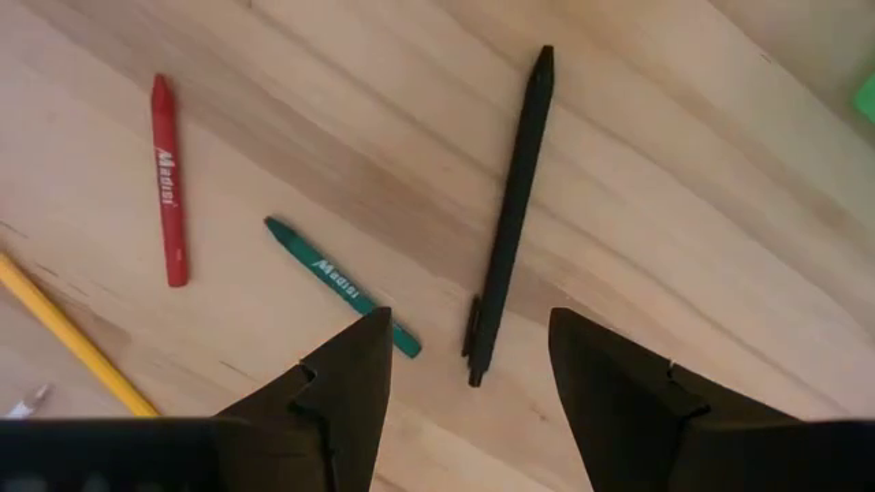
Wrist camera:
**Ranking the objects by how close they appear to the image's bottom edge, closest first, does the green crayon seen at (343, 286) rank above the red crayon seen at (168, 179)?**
yes

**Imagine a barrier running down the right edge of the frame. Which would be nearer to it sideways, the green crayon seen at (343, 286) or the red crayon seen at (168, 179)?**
the green crayon

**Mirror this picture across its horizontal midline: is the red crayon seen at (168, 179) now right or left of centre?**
left

